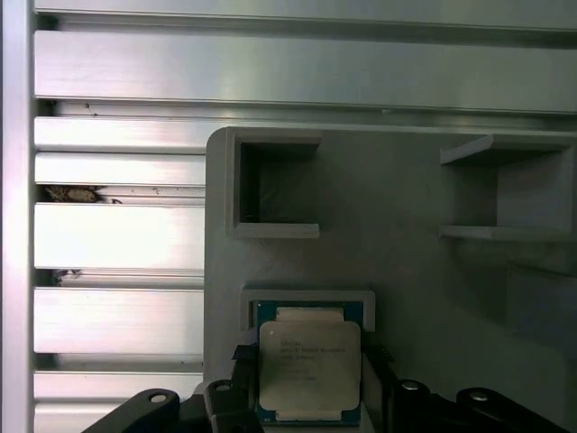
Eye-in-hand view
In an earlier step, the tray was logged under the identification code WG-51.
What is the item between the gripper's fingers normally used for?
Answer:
Processing instructions in a computer
Camera-to-spot at pixel [224, 391] range (cm)? Round it.
Answer:
10 cm
Please tell me the depth of the spot at pixel [364, 209] as seen from the camera. Report lengths in cm. Round it.
Answer:
16 cm
Guess how far the cpu at pixel [308, 364] is from the lens. Report lengths in cm. Round it.
Answer:
15 cm
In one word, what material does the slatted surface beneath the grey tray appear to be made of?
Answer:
Metal
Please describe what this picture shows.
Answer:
A black gripper is positioned at a computer processor in a grey slotted tray, which rests on a slatted metallic surface.
distance from camera to the spot at pixel [275, 138] (cm)? Round it.
Answer:
12 cm
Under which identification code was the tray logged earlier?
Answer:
WG-51
